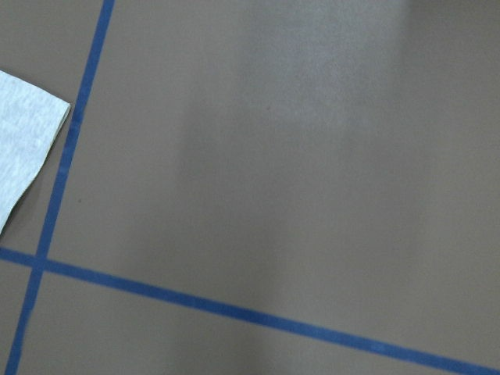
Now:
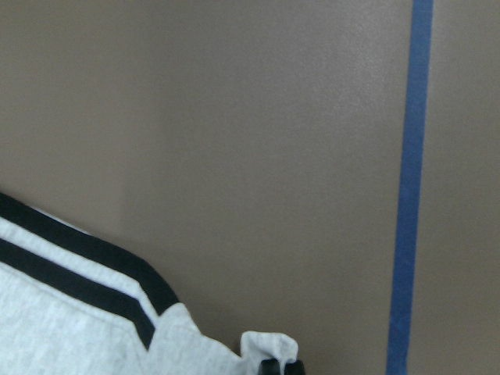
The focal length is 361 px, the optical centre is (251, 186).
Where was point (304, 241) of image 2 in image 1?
[42, 43]
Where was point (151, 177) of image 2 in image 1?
out of view
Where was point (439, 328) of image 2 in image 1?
[106, 97]
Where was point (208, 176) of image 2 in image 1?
out of view
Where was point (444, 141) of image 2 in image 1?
out of view
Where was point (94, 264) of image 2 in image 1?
out of view
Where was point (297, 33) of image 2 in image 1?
out of view
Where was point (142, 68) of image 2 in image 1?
out of view
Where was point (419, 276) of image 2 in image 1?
[100, 68]
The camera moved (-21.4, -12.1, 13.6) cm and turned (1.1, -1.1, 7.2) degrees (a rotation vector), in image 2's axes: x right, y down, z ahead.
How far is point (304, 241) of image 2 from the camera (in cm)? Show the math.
Match in image 1: (42, 43)
Lens distortion: small
Corrected for the turn = (42, 43) rotated by (-1.1, 1.1, -7.2) degrees = (37, 79)
Parallax in x = 37 − 304 = -267 px
Pixels from centre = 37 − 251 = -214 px
Depth = (focal length × move right − pixels from centre × move ahead) ÷ parallax = (361 × (-21.4) − (-214) × 13.6) ÷ (-267) = (-7725.4 − (-2910.4)) ÷ (-267) = -4815 ÷ (-267) = 18.0 cm
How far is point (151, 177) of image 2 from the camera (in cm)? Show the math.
Match in image 1: out of view, so can't triangulate
Depth ≈ 18.8 cm
